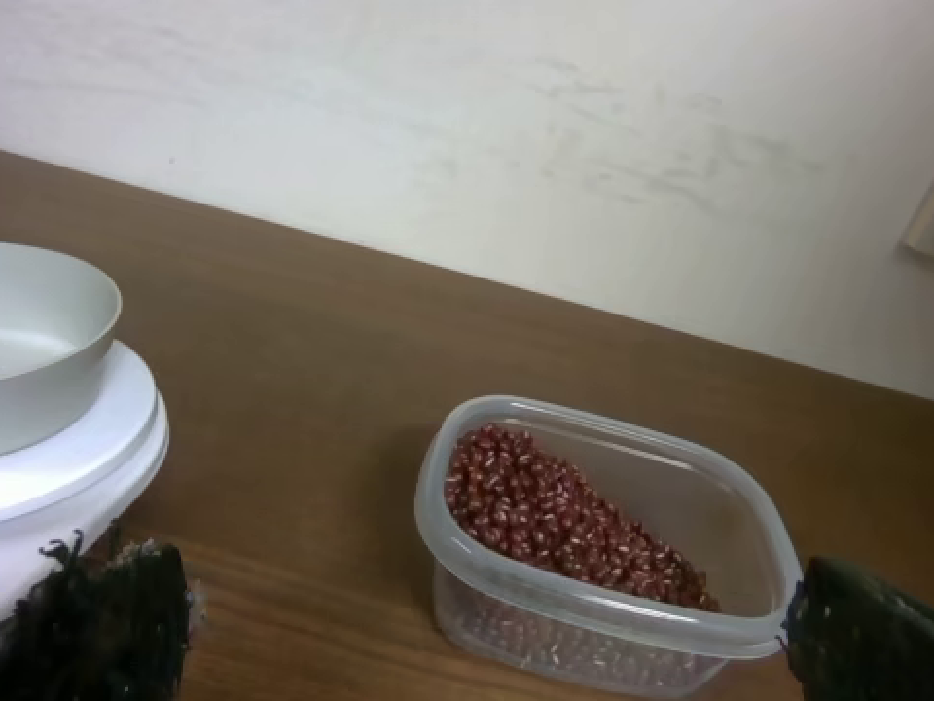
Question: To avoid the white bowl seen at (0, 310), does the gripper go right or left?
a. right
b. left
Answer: a.

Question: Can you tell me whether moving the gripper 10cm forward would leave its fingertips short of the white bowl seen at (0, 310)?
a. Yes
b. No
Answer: a.

